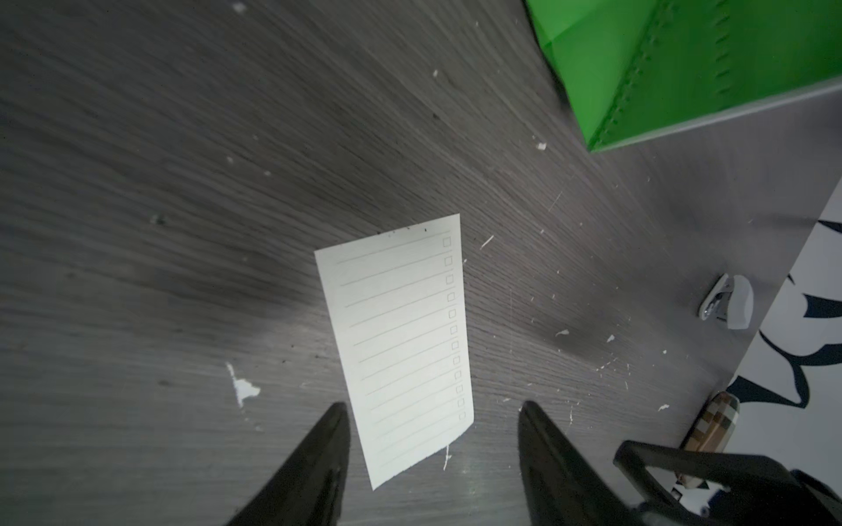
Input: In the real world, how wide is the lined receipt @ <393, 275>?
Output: Around 6.8 cm
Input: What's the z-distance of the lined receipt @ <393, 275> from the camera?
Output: Around 13.4 cm
